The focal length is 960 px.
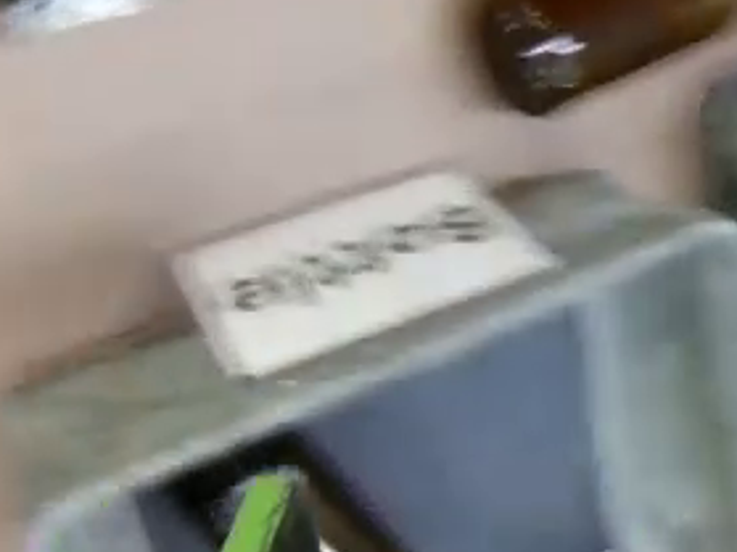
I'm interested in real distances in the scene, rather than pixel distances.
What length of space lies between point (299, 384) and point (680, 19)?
0.207 metres

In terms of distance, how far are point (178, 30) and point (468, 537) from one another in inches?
9.89

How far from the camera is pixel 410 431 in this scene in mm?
393

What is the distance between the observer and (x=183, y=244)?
343mm

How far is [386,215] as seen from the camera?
1.138 feet

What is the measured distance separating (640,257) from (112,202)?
0.184 meters

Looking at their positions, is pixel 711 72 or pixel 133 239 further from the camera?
pixel 711 72

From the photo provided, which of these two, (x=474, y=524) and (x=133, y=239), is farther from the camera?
(x=474, y=524)

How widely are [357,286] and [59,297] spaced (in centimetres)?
10.7

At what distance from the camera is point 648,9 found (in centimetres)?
34.4

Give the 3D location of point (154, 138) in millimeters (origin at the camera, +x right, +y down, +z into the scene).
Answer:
(-75, -48, 329)

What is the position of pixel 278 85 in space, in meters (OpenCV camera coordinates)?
(-0.033, -0.069, 0.342)

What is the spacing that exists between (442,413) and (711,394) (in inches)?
4.62

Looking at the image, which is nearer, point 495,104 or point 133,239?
point 133,239

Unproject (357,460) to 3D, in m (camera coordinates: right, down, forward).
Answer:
(-0.005, 0.076, 0.386)

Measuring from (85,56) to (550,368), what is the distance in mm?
234

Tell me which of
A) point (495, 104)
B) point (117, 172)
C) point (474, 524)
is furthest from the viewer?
point (474, 524)

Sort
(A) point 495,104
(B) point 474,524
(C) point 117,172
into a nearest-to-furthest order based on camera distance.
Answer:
(C) point 117,172 → (A) point 495,104 → (B) point 474,524

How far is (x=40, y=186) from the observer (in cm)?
31.6

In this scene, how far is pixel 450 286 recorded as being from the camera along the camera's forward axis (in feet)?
1.016

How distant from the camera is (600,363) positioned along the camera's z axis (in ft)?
1.384

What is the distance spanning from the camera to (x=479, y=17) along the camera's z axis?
1.193 feet

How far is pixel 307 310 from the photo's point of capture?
0.307m
